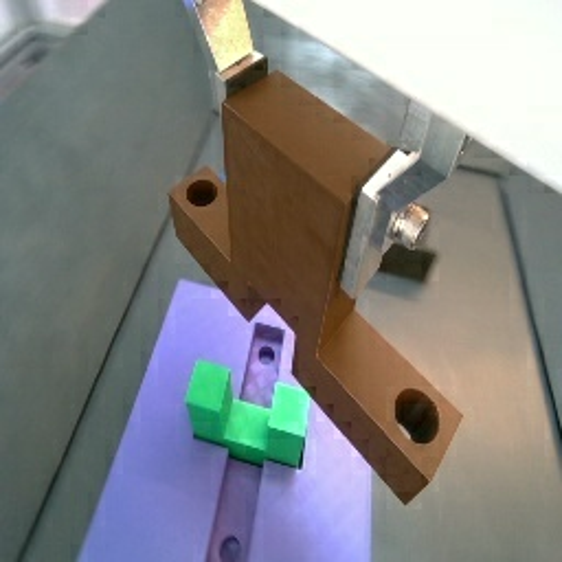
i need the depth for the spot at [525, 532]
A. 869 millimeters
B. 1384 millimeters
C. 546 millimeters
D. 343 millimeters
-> D
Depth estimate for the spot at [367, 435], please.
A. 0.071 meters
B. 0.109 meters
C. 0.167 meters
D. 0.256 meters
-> C
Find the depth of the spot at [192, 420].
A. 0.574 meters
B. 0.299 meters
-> B
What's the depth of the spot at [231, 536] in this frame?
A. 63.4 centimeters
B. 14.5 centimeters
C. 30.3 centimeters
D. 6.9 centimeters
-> C
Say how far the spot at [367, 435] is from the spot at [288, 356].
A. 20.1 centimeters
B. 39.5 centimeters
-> A
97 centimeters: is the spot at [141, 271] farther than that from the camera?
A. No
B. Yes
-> A
